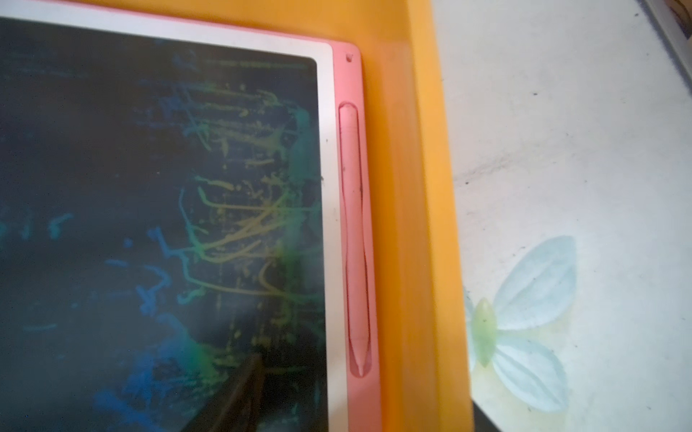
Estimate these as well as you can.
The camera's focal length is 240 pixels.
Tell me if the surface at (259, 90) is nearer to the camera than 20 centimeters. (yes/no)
yes

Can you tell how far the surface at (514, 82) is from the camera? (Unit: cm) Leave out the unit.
15.1

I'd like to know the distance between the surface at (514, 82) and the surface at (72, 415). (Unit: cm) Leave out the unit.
26.3

